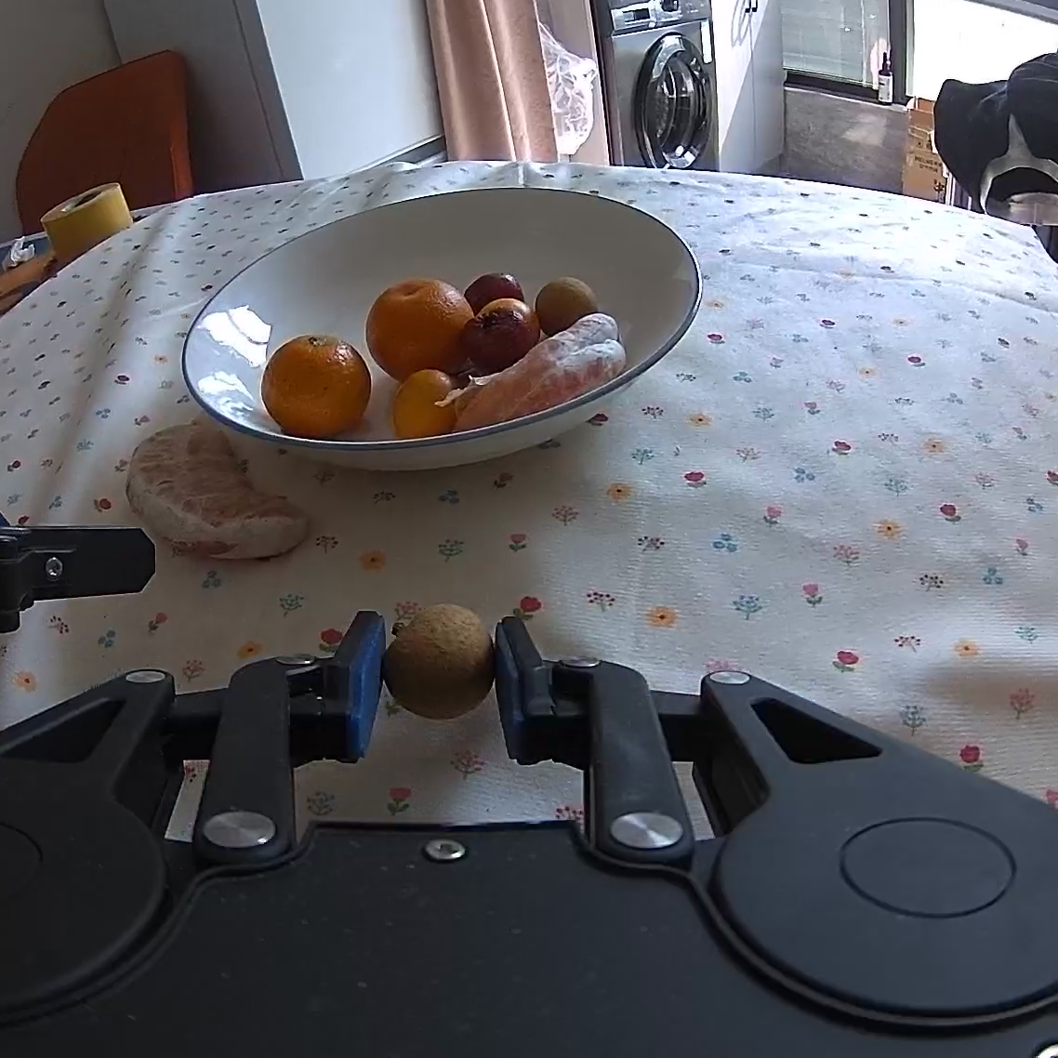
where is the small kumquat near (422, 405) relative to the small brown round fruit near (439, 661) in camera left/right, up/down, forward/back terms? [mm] left 6, up 55, forward 108
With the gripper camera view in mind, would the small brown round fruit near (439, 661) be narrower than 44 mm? Yes
